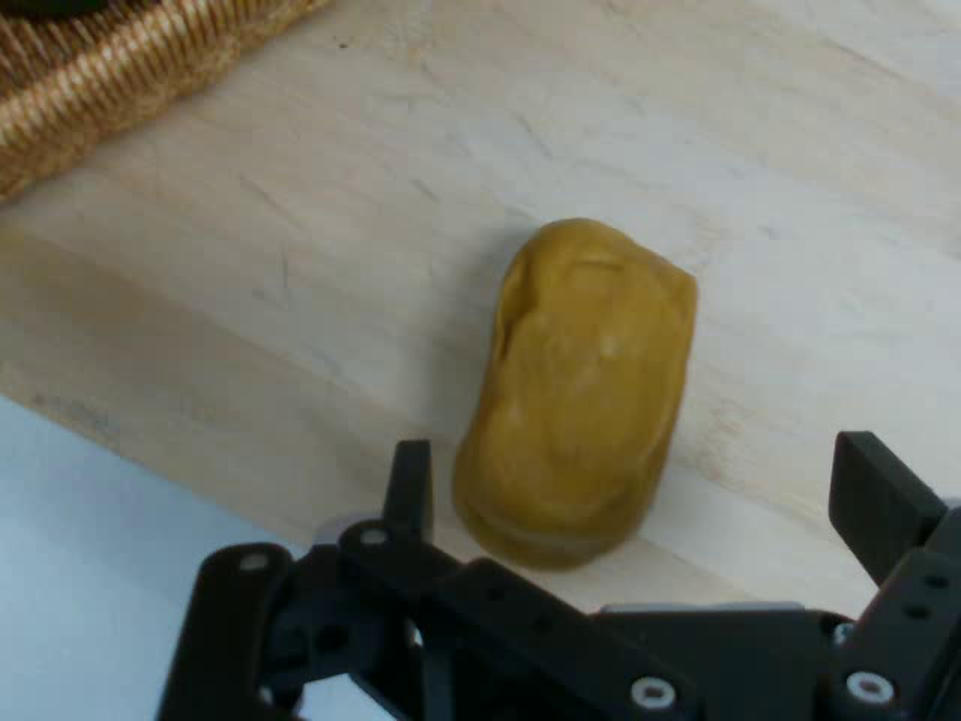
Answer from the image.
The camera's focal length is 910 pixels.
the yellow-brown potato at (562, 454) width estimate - 2 inches
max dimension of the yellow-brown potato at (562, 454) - 4 inches
